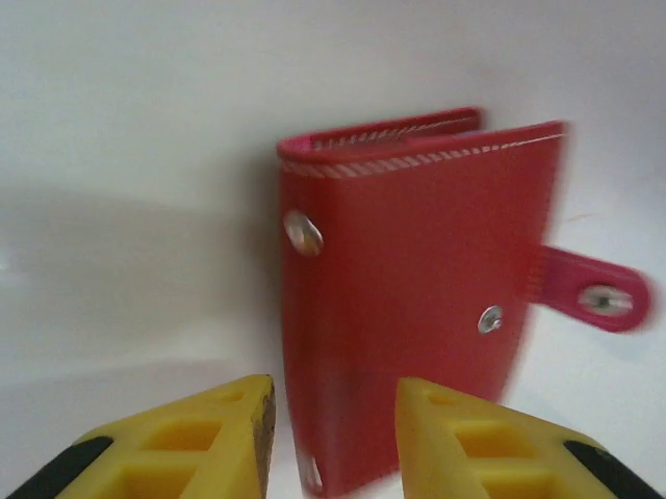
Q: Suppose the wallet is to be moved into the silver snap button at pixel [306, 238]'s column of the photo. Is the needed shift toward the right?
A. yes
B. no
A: B
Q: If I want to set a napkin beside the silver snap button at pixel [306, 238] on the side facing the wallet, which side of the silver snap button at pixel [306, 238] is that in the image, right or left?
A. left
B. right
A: B
